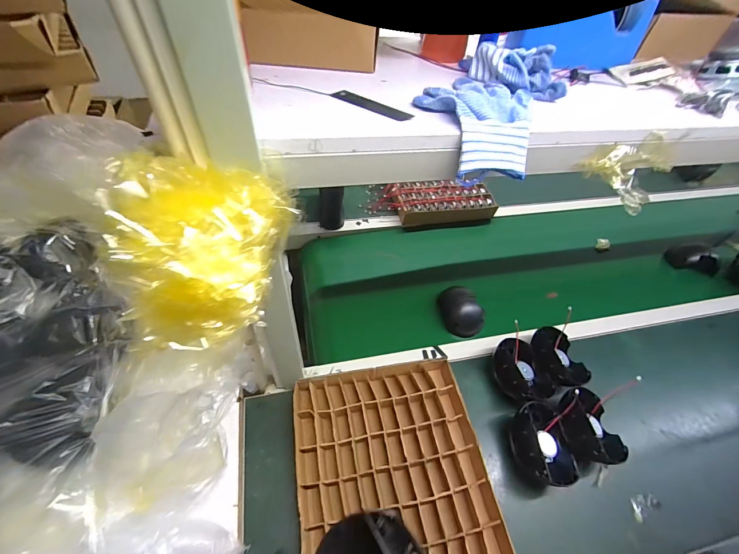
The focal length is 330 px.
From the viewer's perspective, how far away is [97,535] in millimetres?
442

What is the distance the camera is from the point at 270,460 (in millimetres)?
593

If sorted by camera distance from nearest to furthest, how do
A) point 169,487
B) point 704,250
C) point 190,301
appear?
point 190,301, point 169,487, point 704,250

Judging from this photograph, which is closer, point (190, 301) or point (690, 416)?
point (190, 301)

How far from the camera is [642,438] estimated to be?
68.0 cm

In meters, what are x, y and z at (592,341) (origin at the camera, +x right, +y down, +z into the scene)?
(0.548, 0.158, 0.818)

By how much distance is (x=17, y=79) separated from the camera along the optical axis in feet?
1.843

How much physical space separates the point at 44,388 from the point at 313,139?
1.707 feet

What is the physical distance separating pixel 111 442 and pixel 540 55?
30.09 inches

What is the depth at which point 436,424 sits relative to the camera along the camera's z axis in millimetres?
618

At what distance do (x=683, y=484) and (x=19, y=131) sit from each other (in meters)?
1.260

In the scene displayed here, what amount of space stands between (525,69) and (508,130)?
125 millimetres

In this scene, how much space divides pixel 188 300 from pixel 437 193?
3.126ft

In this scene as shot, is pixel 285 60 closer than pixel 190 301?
No

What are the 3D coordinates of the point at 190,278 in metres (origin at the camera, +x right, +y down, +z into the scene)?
(-0.099, 0.001, 0.183)

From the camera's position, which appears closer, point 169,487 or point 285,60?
point 285,60

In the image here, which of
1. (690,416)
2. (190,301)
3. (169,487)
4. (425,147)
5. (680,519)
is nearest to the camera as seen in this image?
(190,301)

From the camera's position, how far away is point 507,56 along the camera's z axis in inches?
17.20

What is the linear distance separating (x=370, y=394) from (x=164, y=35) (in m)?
0.598

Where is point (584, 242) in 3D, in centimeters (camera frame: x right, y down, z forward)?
(67.7, -10.7, 104.8)

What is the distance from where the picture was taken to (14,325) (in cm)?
49.8

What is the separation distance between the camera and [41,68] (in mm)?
568

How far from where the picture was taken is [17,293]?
1.655ft
